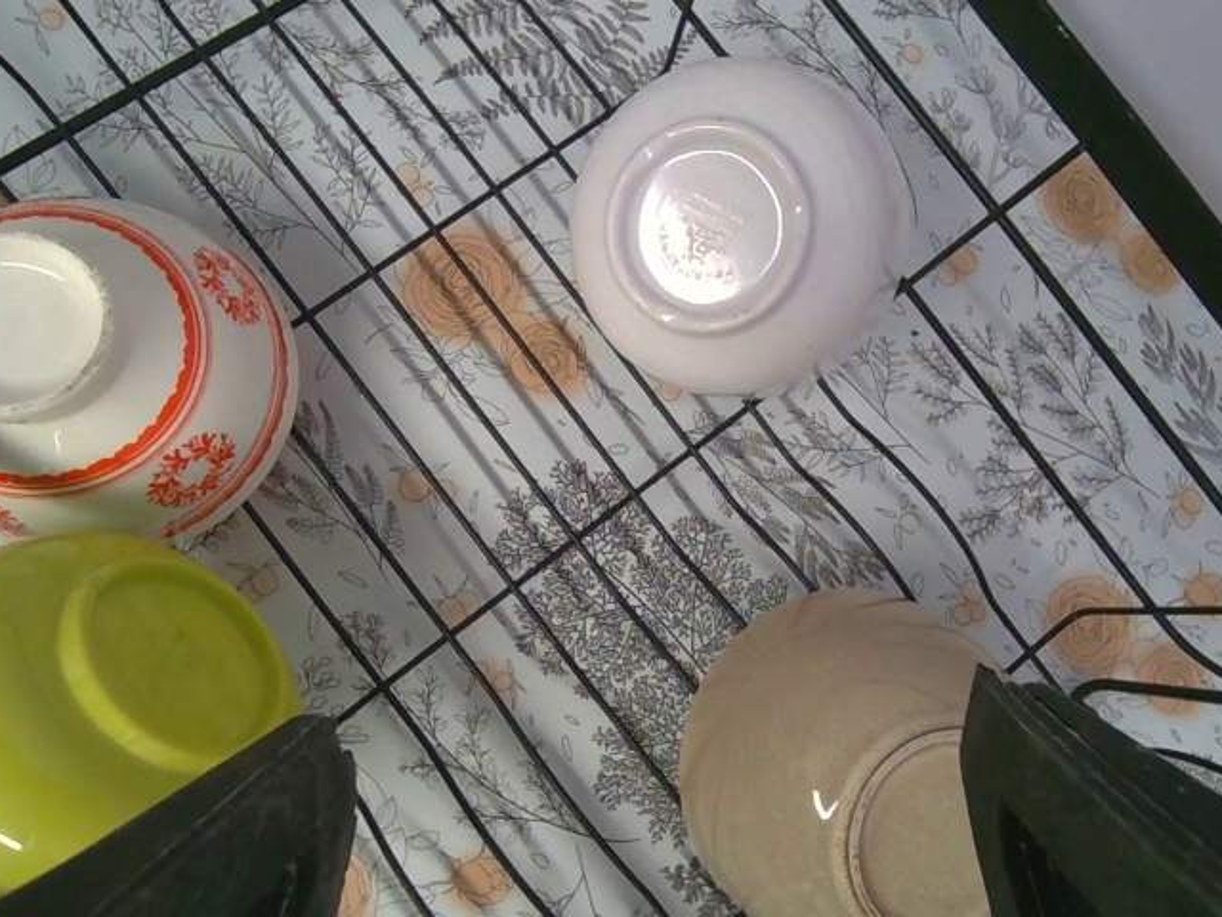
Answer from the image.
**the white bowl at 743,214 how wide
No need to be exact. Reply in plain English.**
The white bowl at 743,214 has a width of 10 cm.

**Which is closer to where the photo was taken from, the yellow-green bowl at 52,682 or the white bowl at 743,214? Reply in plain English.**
Between the yellow-green bowl at 52,682 and the white bowl at 743,214, the lens is nearest to the yellow-green bowl.

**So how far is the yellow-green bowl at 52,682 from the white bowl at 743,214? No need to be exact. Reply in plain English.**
Straight-line distance, the yellow-green bowl at 52,682 to the white bowl at 743,214: 20 cm.

